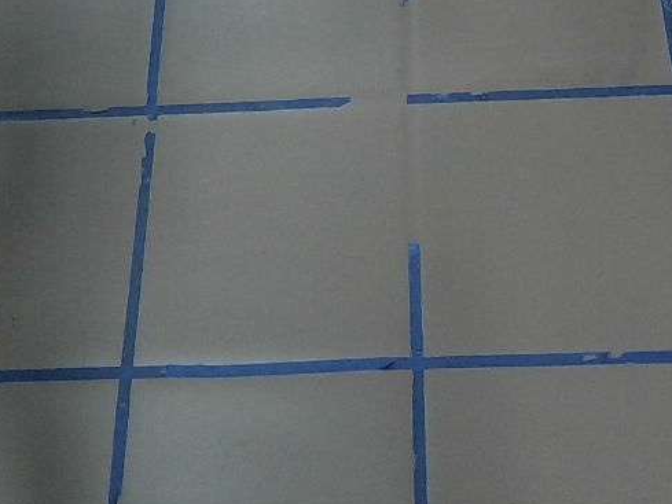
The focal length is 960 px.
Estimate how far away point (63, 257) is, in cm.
83.8
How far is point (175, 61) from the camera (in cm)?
91.0
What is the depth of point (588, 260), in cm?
80.8
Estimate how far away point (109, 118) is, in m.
0.894
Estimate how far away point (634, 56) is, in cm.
89.0
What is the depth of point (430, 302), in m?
0.802
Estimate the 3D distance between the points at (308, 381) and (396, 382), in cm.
7.2
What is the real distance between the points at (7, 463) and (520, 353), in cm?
42.1
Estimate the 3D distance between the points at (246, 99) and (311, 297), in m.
0.200
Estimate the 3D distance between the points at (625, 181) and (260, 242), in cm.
32.3
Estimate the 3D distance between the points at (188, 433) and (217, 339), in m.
0.076
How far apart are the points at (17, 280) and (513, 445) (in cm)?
44.3
